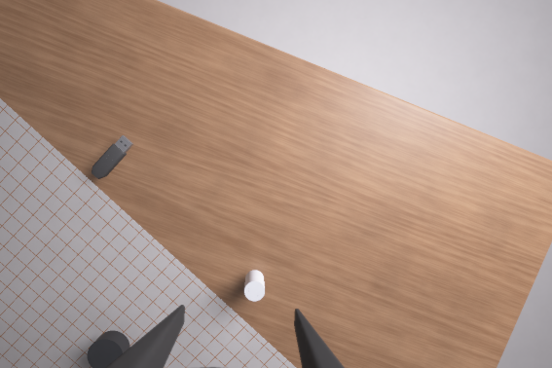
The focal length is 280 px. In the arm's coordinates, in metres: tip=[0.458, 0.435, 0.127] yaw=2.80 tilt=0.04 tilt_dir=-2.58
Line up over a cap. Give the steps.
Cap: pixel (254, 285)
Where the gripper would land: (245, 257)
Gap right in the image ≈ 0.010 m
Gap up in the image ≈ -0.017 m
Image right, in the arm's axes = (cos(yaw), sin(yaw)) = (cos(2.80), sin(2.80)) = (-0.942, 0.335)
Image up, in the arm's axes = (-sin(yaw), cos(yaw)) = (-0.335, -0.942)
Move = gap right × image right + gap up × image up = 0.010 × (-0.942, 0.335) + (-0.017) × (-0.335, -0.942) = (-0.004, 0.019) m
New position = tip + move = (0.458, 0.435) + (-0.004, 0.019) = (0.454, 0.454) m
Length of the move = √((-0.004)² + 0.019²) = 0.019 m
Lined up before moving (within 0.02 m)? 0.019 < 0.02, so yes
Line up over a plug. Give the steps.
Plug: pixel (111, 158)
Where the gripper would land: (245, 257)
Gap right in the image ≈ -0.132 m
Gap up in the image ≈ 0.095 m
Image right, in the arm's axes = (cos(yaw), sin(yaw)) = (cos(2.80), sin(2.80)) = (-0.942, 0.335)
Image up, in the arm's axes = (-sin(yaw), cos(yaw)) = (-0.335, -0.942)
Move = gap right × image right + gap up × image up = -0.132 × (-0.942, 0.335) + 0.095 × (-0.335, -0.942) = (0.093, -0.134) m
New position = tip + move = (0.458, 0.435) + (0.093, -0.134) = (0.551, 0.301) m
Length of the move = √(0.093² + (-0.134)²) = 0.163 m
Lined up before moving (within 0.02 m)? 0.163 ≥ 0.02, so no
